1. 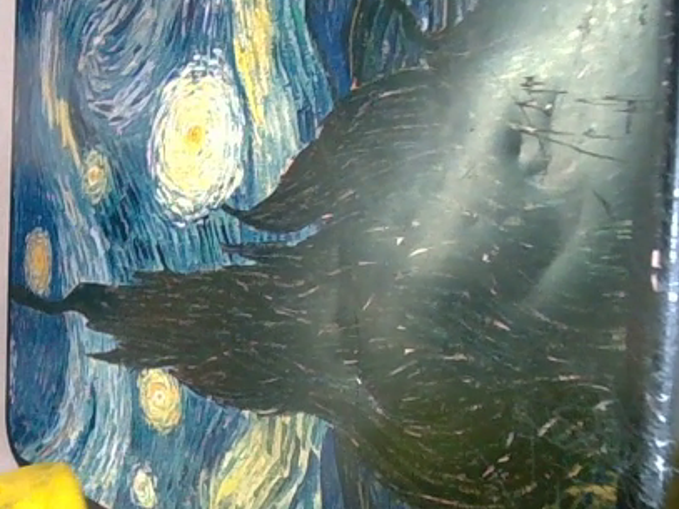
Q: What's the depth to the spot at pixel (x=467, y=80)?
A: Approx. 0.087m.
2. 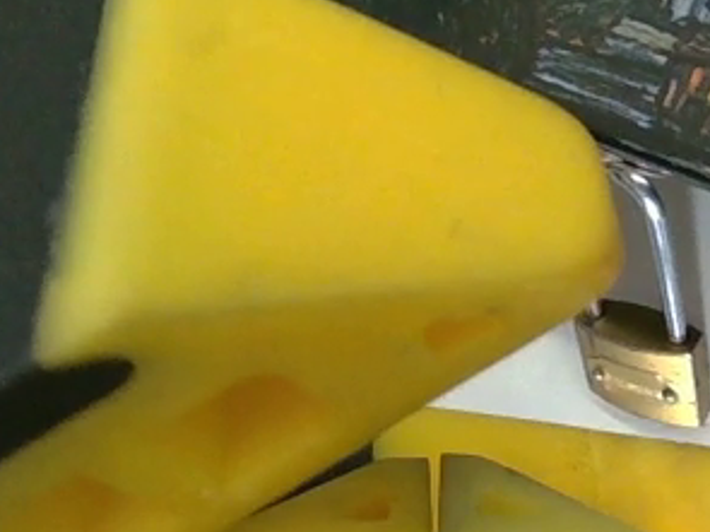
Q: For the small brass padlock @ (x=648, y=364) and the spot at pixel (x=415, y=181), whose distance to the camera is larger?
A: The small brass padlock @ (x=648, y=364).
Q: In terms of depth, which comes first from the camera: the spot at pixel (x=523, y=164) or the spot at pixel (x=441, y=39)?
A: The spot at pixel (x=523, y=164).
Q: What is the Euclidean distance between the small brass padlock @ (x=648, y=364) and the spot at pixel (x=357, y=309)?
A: Approx. 0.169m.
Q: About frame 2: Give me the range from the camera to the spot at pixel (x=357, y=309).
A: Approx. 0.057m.
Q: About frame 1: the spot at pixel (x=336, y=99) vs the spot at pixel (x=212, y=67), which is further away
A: The spot at pixel (x=212, y=67).
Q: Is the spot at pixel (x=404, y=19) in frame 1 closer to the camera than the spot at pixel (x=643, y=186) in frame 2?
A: Yes.
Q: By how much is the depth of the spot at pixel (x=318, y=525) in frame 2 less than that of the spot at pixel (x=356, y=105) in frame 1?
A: 0.022m.
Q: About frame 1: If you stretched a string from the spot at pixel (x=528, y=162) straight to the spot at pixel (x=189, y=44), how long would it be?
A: Approx. 0.078m.
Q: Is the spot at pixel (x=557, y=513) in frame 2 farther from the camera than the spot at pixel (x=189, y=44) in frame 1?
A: No.
